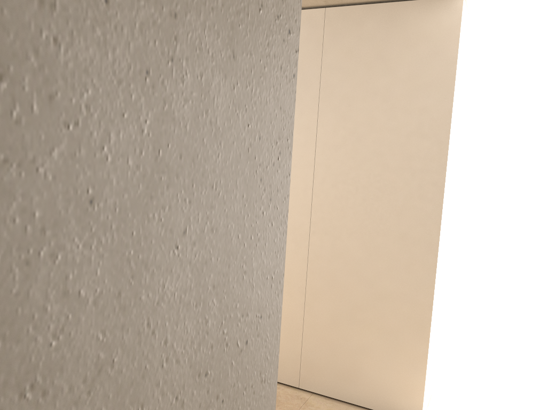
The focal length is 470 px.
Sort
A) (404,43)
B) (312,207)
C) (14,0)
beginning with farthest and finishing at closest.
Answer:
1. (312,207)
2. (404,43)
3. (14,0)

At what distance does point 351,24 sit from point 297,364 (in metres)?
2.20

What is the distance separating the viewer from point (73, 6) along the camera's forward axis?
0.24m

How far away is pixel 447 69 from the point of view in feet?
8.66

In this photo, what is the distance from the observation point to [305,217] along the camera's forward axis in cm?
308

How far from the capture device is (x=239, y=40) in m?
0.38

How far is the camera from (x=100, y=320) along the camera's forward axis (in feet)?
0.91

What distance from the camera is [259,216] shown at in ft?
1.47

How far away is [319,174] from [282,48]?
8.45 feet

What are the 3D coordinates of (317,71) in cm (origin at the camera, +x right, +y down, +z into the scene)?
(27, -84, 298)

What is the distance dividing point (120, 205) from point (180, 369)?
5.7 inches

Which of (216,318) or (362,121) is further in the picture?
(362,121)

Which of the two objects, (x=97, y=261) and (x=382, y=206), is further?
(x=382, y=206)

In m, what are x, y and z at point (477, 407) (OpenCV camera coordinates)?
(1.34, 1.33, 3.10)

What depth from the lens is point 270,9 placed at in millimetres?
425

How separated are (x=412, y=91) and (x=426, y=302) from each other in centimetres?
123

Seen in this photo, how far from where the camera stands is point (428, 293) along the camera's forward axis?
2.77m

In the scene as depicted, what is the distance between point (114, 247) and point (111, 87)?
0.09m

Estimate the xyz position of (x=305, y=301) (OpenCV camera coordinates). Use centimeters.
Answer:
(21, 64, 312)

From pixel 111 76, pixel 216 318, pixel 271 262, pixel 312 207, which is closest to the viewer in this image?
pixel 111 76

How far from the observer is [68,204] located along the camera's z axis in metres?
0.25

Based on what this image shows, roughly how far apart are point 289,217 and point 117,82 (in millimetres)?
2871

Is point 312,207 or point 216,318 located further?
point 312,207
